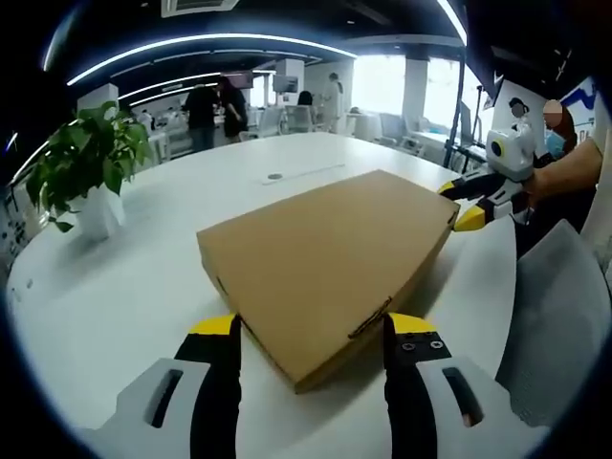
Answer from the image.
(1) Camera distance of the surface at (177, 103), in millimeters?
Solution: 4186 mm
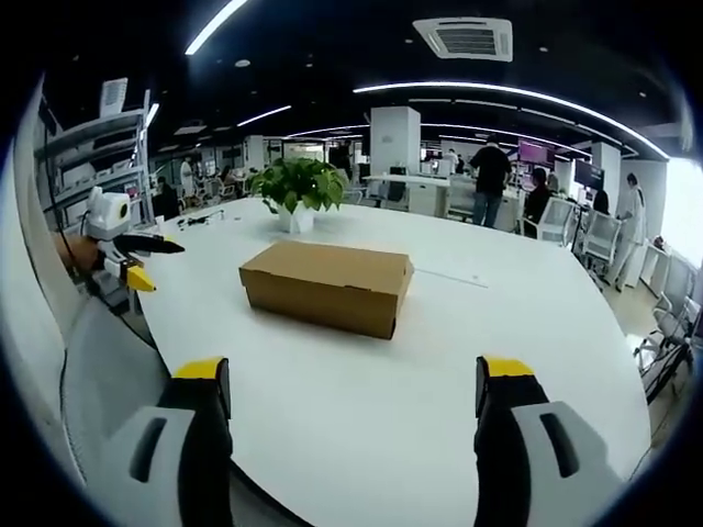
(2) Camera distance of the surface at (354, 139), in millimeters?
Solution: 5612 mm
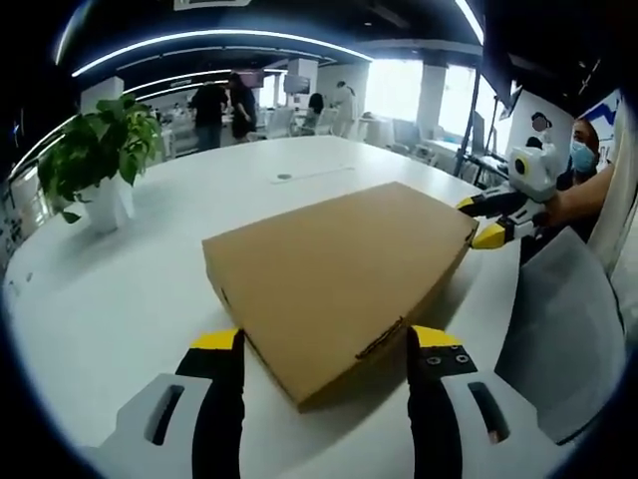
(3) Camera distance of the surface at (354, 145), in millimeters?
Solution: 1047 mm
